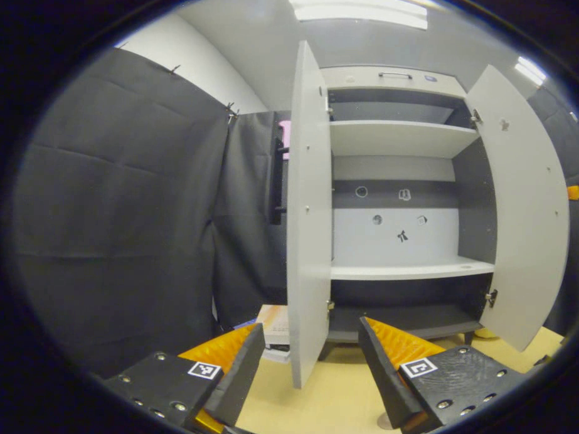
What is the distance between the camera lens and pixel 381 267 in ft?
1.785

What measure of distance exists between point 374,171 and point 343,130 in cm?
25.2

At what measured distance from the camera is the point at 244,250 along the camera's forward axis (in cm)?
100.3

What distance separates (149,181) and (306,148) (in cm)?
76.6

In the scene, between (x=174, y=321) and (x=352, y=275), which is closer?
(x=352, y=275)

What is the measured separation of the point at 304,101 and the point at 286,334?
0.681m

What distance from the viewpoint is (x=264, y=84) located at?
2175 millimetres

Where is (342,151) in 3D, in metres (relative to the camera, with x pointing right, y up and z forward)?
(0.198, 0.284, 0.705)

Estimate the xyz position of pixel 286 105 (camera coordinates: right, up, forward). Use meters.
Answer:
(-0.074, 1.978, 2.693)

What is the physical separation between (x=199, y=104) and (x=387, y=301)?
59.15 inches

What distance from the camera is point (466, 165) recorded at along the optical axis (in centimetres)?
48.1

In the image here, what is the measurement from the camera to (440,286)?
0.550m

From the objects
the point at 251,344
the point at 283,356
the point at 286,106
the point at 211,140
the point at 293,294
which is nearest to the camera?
the point at 251,344

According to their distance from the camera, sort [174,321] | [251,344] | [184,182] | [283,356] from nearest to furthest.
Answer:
[251,344]
[283,356]
[174,321]
[184,182]

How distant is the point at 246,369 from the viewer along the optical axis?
85 millimetres

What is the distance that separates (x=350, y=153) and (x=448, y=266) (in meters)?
0.572

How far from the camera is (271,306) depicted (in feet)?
2.489

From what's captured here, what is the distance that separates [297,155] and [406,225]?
23.80 inches

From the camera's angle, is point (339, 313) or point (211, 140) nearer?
point (339, 313)

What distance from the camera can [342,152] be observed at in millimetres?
711

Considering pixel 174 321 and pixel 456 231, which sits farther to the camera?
pixel 174 321

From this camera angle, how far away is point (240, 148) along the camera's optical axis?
1.141 meters

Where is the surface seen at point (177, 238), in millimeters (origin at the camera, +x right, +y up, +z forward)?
(-519, -108, 821)
